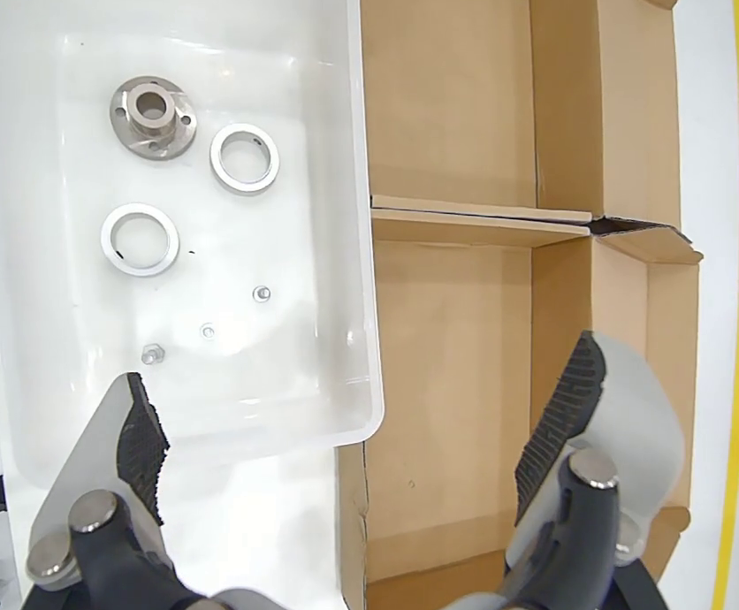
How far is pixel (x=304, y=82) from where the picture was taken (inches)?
13.8 inches
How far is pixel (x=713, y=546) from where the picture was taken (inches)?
64.0 inches
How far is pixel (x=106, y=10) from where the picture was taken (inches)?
11.8 inches
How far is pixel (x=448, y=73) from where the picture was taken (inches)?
15.6 inches
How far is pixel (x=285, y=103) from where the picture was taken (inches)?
13.6 inches
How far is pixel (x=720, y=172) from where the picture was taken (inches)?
64.8 inches
